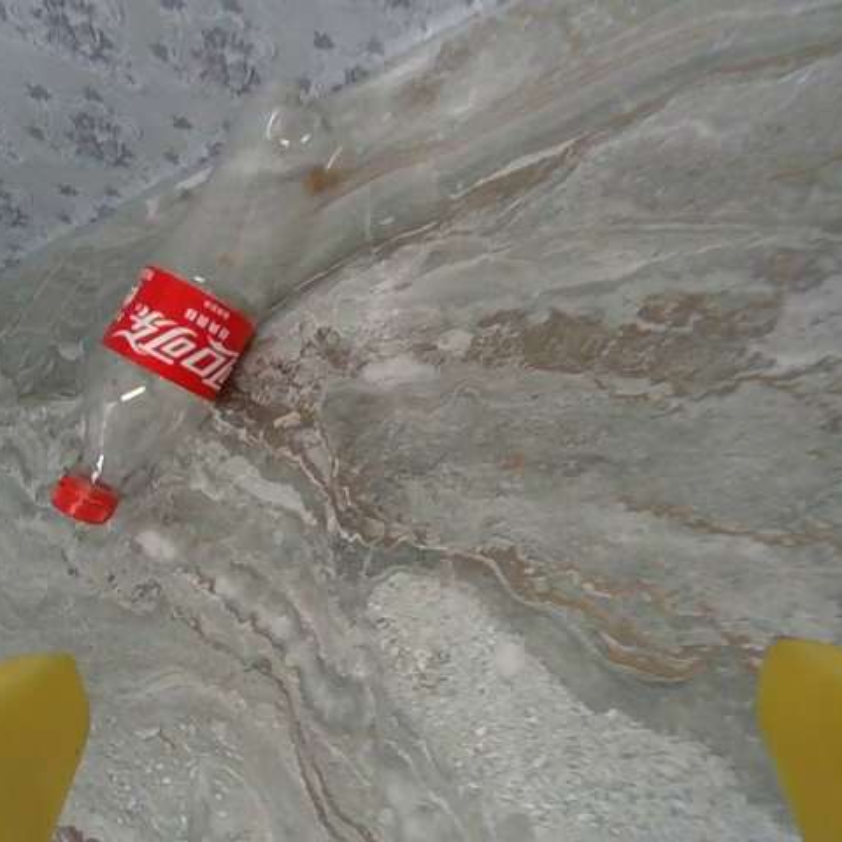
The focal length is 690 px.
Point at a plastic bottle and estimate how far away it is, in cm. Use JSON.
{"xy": [164, 358], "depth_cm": 32.2}
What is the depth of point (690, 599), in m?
0.22
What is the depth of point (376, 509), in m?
0.29
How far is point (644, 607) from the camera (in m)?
0.23
